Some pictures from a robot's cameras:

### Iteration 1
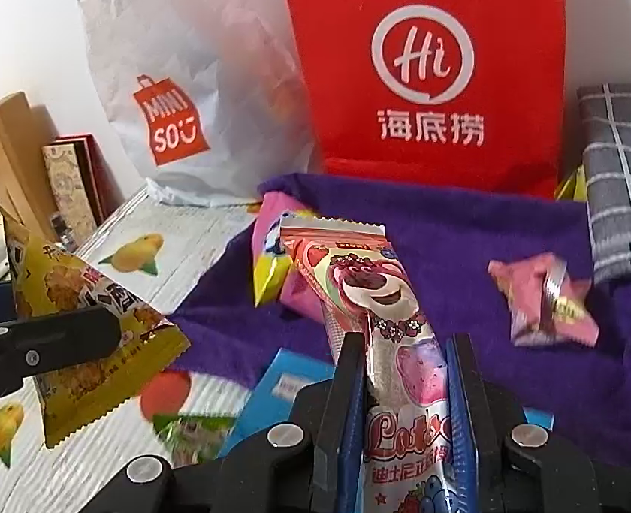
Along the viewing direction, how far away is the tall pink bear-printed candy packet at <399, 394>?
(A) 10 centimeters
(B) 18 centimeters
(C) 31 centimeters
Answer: (A)

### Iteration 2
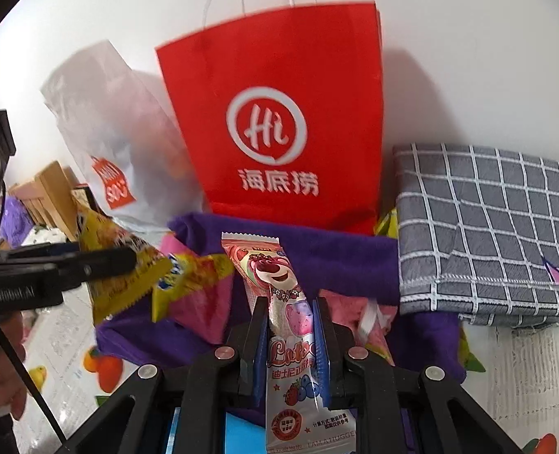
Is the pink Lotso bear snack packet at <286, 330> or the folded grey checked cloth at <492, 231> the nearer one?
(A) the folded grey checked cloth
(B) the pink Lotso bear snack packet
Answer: (B)

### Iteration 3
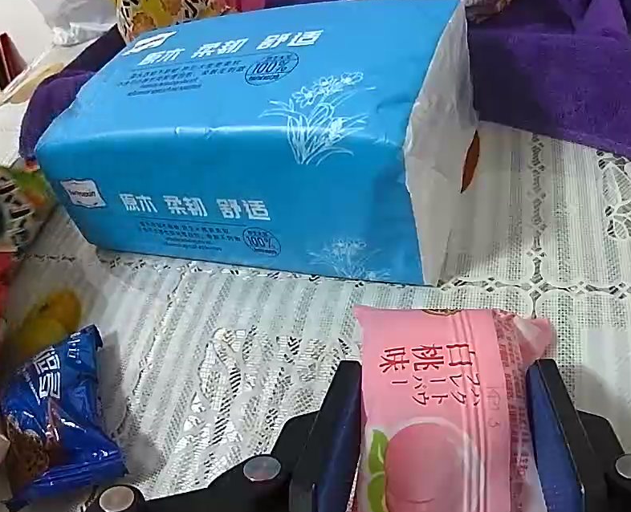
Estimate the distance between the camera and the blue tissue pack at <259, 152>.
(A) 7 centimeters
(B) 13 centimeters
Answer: (B)
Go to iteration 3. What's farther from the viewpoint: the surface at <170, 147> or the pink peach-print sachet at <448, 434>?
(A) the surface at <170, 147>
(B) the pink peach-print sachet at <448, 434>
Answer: (A)

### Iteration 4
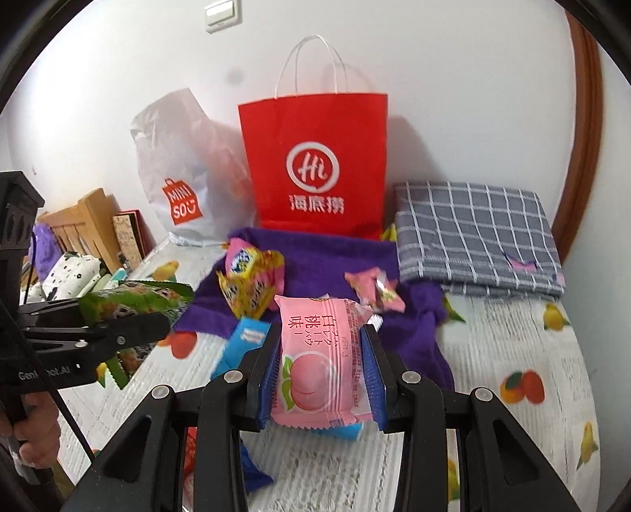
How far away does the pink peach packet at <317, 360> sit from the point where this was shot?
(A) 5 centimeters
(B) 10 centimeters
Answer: (B)
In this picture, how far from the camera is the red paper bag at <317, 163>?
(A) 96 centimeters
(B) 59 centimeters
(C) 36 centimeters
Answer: (C)
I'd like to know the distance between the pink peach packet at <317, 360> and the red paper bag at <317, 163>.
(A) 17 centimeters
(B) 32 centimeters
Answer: (B)
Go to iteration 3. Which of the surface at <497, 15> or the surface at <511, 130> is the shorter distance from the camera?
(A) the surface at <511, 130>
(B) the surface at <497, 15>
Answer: (A)
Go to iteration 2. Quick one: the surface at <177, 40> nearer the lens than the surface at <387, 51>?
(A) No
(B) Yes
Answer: (B)

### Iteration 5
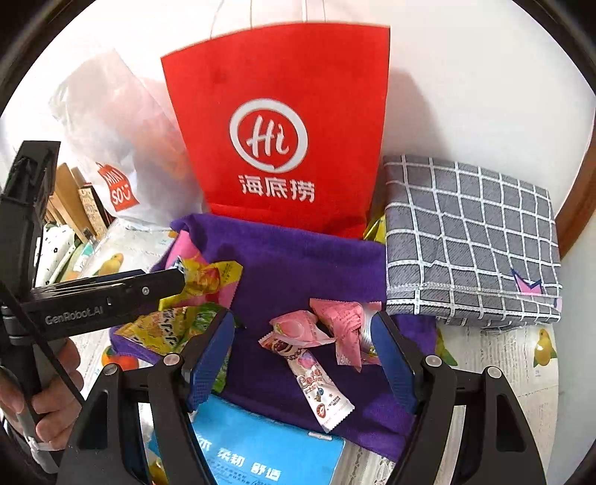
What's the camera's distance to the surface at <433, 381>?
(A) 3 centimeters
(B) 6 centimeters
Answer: (B)
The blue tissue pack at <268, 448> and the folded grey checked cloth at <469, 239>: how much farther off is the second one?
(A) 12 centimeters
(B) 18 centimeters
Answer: (A)

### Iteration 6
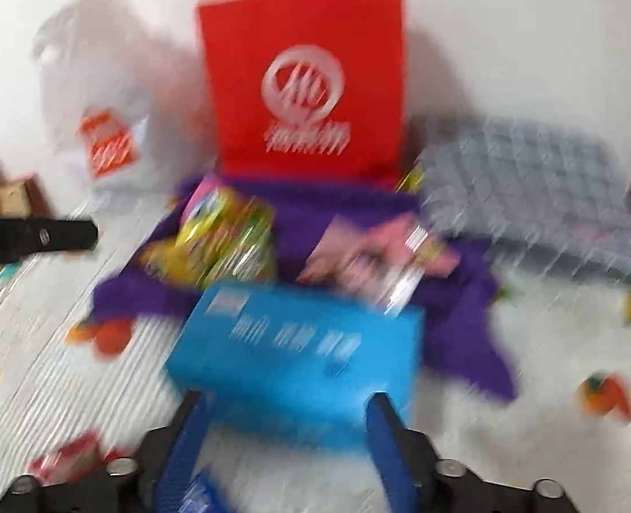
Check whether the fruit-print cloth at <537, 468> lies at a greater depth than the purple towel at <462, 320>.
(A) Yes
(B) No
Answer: (B)
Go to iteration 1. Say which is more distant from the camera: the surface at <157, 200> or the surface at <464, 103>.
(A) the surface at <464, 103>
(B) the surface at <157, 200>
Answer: (B)
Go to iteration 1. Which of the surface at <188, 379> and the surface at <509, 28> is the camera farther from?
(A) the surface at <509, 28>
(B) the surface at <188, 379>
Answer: (B)
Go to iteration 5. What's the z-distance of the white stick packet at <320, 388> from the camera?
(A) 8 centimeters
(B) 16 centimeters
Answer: (B)
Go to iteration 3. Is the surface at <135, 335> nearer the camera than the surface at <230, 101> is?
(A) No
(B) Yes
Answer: (A)
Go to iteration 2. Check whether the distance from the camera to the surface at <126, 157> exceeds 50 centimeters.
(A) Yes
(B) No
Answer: (B)
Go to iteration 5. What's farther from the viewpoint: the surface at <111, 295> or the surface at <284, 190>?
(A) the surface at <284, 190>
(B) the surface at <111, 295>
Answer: (A)
